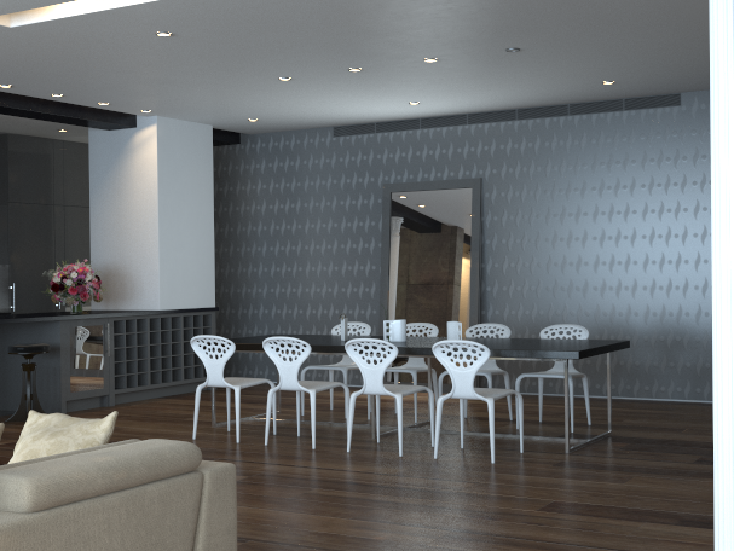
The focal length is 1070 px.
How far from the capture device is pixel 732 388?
122 inches

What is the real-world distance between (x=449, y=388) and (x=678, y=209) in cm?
301

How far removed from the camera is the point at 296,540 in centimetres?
522

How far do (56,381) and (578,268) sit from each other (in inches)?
207

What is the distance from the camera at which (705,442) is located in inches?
311

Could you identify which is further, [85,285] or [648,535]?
[85,285]

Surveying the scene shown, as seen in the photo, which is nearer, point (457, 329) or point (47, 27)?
point (47, 27)

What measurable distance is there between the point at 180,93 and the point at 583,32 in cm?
404

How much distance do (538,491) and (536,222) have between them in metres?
5.23

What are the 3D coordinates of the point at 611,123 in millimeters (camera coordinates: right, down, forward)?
(2447, -1520, 10705)

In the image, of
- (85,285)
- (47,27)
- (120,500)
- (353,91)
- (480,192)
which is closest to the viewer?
(120,500)

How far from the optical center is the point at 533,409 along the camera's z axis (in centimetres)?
1001

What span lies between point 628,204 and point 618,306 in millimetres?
1016

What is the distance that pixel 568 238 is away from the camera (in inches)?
431

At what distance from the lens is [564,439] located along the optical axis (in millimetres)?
8077

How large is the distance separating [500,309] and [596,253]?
1212mm

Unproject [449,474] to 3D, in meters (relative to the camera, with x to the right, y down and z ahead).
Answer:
(0.53, 1.27, 6.85)

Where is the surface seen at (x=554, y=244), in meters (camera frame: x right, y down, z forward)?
(1.93, -0.32, 11.02)

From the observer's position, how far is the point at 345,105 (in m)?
10.9

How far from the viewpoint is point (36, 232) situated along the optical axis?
12.8 metres

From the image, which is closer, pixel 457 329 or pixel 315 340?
pixel 457 329

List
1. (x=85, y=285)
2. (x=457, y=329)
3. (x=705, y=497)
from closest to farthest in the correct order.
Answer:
(x=705, y=497), (x=457, y=329), (x=85, y=285)

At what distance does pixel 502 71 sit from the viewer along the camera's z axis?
9.14 meters
